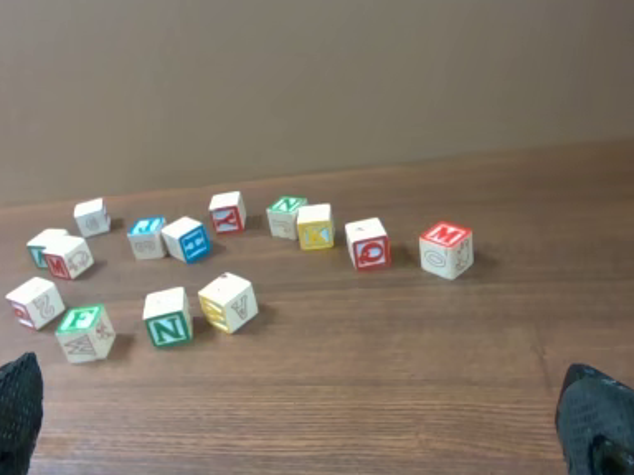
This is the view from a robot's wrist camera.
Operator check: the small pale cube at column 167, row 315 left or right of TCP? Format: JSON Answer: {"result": "left"}
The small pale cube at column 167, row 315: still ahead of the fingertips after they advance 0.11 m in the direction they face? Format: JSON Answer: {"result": true}
